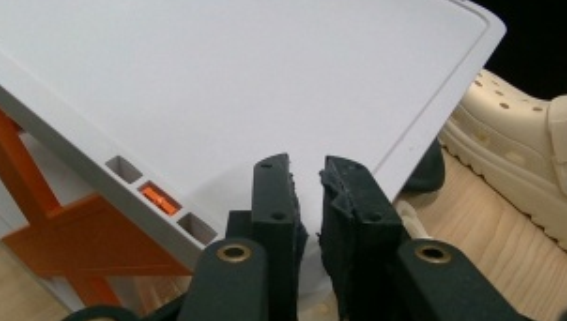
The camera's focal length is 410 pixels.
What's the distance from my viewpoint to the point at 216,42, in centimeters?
Roughly 17 cm from the viewpoint.
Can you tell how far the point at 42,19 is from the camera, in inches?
6 in, roughly.
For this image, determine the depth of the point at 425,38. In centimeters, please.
It's roughly 21 cm from the lens.
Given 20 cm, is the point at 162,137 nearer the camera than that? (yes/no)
yes
